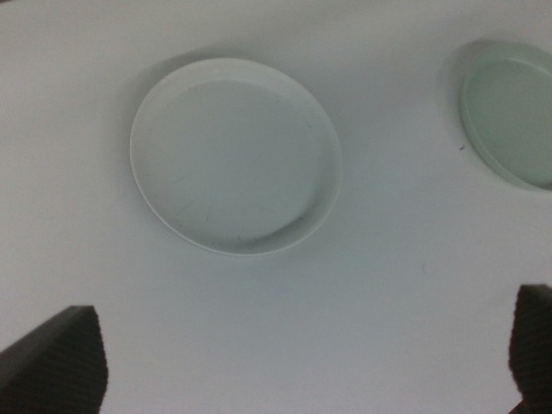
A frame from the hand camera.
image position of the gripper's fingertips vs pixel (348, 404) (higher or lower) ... higher
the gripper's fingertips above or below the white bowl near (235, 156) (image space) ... below
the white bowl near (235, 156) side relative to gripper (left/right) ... left
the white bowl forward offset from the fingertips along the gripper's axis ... 35.9 cm
